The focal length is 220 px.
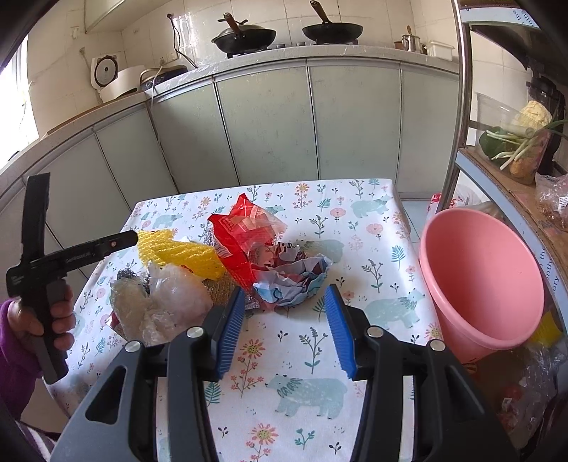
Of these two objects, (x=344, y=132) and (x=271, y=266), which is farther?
(x=344, y=132)

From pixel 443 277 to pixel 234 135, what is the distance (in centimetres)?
93.8

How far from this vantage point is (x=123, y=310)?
0.471 feet

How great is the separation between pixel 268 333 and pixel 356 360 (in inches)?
5.56

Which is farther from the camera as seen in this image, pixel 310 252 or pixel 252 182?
pixel 252 182

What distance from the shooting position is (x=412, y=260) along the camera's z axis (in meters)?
0.213

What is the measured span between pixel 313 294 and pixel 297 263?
0.044m

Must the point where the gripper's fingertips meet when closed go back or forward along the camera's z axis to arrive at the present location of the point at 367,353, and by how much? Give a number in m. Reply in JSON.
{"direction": "back", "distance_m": 0.061}

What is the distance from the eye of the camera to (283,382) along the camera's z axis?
0.504 feet

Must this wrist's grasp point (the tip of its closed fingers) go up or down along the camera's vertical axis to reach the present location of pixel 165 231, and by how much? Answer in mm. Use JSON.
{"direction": "up", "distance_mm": 40}

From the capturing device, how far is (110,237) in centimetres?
17.8

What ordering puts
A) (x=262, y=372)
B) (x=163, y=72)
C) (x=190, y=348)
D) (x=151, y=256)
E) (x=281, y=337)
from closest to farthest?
(x=190, y=348) < (x=262, y=372) < (x=281, y=337) < (x=151, y=256) < (x=163, y=72)

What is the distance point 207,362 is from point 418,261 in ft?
0.776

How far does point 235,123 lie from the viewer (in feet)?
2.819

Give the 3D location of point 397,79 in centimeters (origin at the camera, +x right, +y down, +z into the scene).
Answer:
(46.6, -63.9, 64.3)

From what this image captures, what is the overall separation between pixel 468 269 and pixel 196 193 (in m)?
0.533

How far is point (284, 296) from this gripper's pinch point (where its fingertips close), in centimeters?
5.8

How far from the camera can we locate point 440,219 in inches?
9.93

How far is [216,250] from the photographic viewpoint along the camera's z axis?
182mm

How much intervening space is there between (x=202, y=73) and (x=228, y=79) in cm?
12.0

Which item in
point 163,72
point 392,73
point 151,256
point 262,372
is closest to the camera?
point 262,372

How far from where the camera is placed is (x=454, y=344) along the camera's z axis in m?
0.164

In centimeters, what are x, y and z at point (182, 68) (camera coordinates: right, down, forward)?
(-56.5, -91.4, 84.8)

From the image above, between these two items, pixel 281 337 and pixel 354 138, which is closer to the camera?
pixel 281 337

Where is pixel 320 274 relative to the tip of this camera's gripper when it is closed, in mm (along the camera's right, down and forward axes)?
(32, 1, 70)

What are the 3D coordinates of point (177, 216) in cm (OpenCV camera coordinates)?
(-19.4, -3.3, 36.3)

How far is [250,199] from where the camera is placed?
358 millimetres
